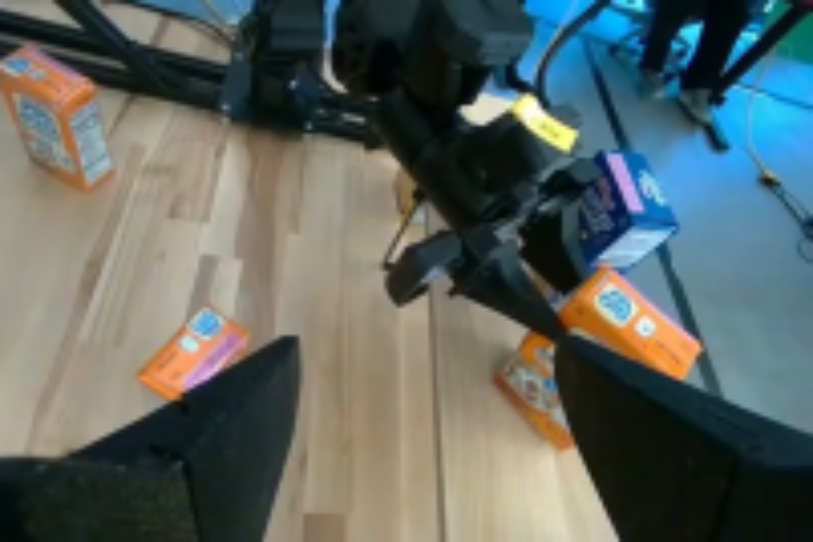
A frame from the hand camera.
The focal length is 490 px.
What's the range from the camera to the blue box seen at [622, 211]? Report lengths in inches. Roughly 13.6 inches.
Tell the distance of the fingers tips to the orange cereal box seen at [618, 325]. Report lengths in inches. Looks like 8.1 inches.
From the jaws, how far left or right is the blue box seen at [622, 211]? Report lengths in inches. Just about 6.1 inches right.
